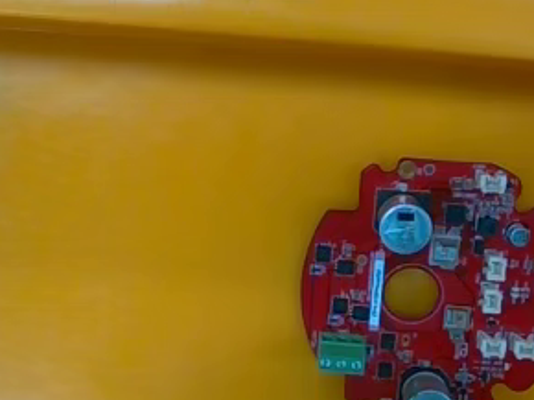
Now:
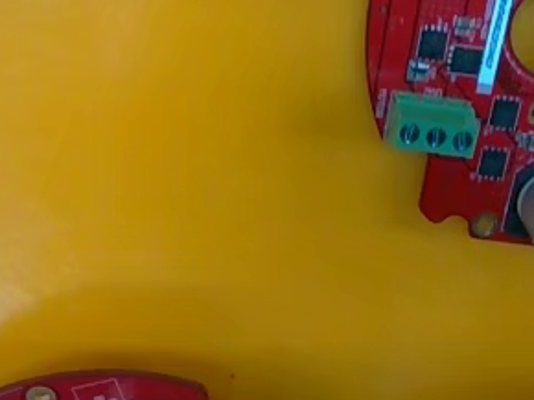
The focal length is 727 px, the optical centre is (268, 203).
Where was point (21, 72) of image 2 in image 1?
[105, 335]
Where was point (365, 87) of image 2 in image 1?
[304, 330]
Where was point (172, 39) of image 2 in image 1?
[189, 311]
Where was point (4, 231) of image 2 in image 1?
out of view
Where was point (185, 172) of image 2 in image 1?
[201, 383]
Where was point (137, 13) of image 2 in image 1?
[169, 299]
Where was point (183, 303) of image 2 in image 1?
out of view
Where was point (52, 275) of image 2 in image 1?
out of view
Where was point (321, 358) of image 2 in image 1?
out of view
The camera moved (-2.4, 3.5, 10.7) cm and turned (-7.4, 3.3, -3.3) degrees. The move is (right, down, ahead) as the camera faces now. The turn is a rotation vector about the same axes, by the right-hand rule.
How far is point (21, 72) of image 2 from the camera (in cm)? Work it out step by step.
In image 1: (105, 335)
Lens distortion: small
With the camera's turn undone = (105, 335) rotated by (7.4, -3.3, 3.3) degrees = (58, 230)
Disparity in y = 230 − 72 = 158 px
Pixels from centre = 230 − 203 = 27 px
Depth = (focal length × move down − pixels from centre × move ahead) ÷ disparity = (727 × 3.5 − 27 × 10.7) ÷ 158 = (2544.5 − 288.9) ÷ 158 = 2255.6 ÷ 158 = 14.3 cm
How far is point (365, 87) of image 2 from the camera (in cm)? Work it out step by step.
In image 1: (304, 330)
Lens distortion: small
With the camera's turn undone = (304, 330) rotated by (7.4, -3.3, 3.3) degrees = (257, 235)
Disparity in y = 235 − 87 = 148 px
Pixels from centre = 235 − 203 = 32 px
Depth = (focal length × move down − pixels from centre × move ahead) ÷ disparity = (727 × 3.5 − 32 × 10.7) ÷ 148 = (2544.5 − 342.4) ÷ 148 = 2202.1 ÷ 148 = 14.9 cm
